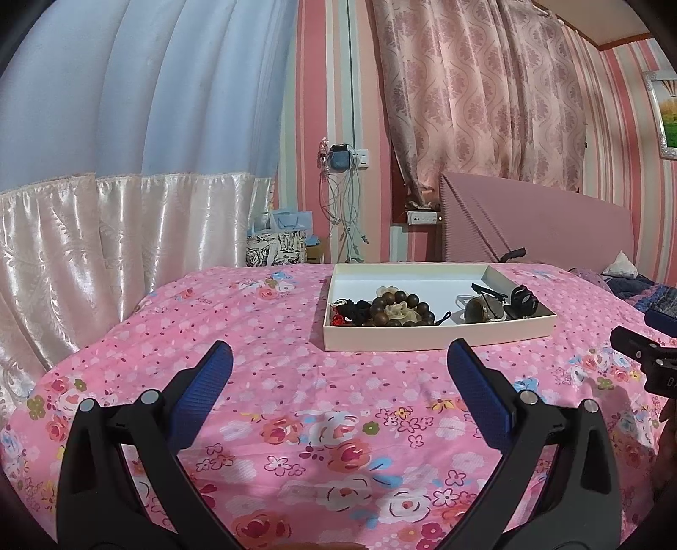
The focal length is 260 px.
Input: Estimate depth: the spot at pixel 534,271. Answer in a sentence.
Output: The spot at pixel 534,271 has a depth from the camera of 0.520 m.
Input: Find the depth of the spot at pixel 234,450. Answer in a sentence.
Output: The image puts the spot at pixel 234,450 at a depth of 0.153 m.
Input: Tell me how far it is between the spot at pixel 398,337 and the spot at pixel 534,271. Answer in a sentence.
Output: The distance separating the spot at pixel 398,337 and the spot at pixel 534,271 is roughly 0.488 m.
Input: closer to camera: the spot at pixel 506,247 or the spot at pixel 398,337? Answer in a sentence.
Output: Of the spot at pixel 506,247 and the spot at pixel 398,337, nearest the camera position is the spot at pixel 398,337.
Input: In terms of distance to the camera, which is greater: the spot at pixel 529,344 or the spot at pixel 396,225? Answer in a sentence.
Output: Depth comparison of the spot at pixel 529,344 and the spot at pixel 396,225: the farther is the spot at pixel 396,225.
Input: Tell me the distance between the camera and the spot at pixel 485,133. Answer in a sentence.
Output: From the lens, the spot at pixel 485,133 is about 1.029 m away.
